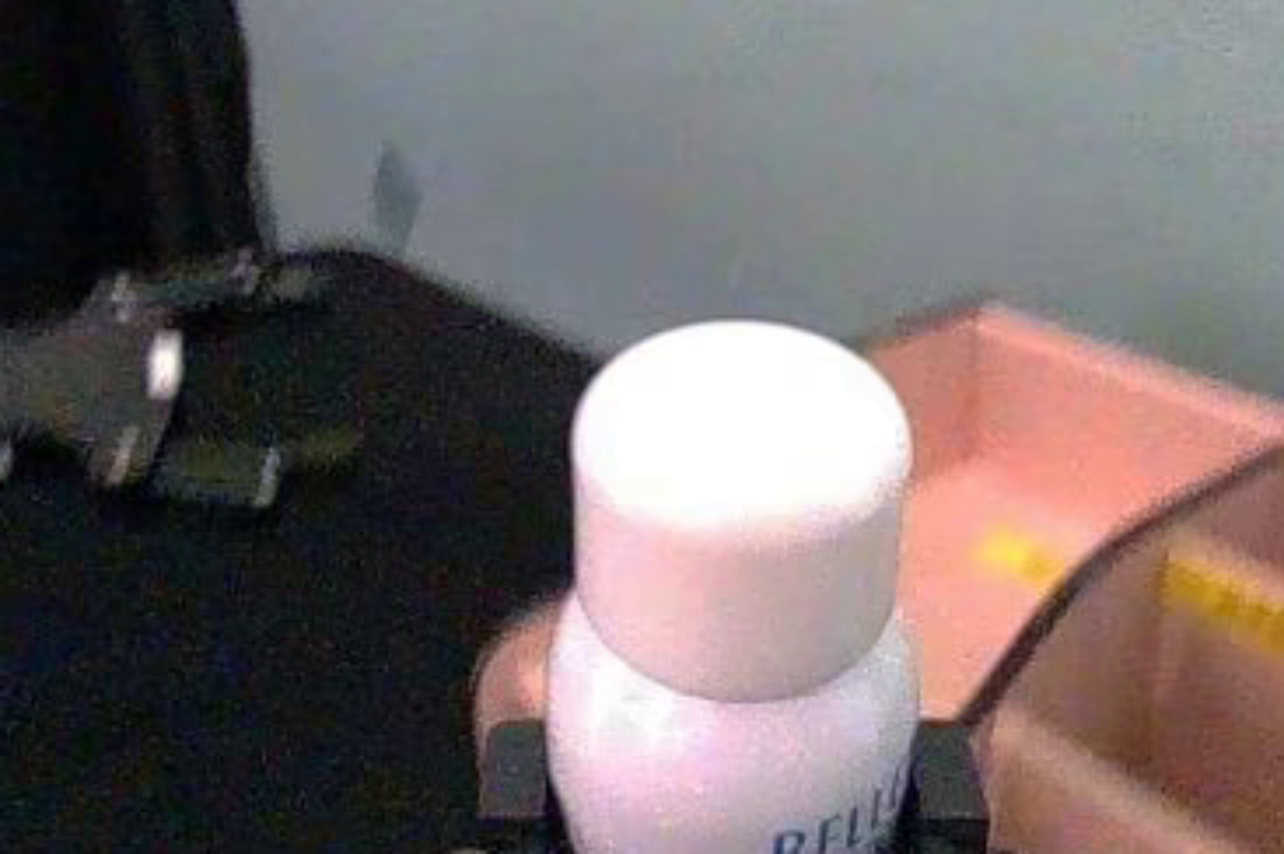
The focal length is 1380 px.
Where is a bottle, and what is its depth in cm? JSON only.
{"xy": [729, 666], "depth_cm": 12.6}
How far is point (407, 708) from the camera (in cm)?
48.4
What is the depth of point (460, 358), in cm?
76.5
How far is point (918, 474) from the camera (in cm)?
43.4
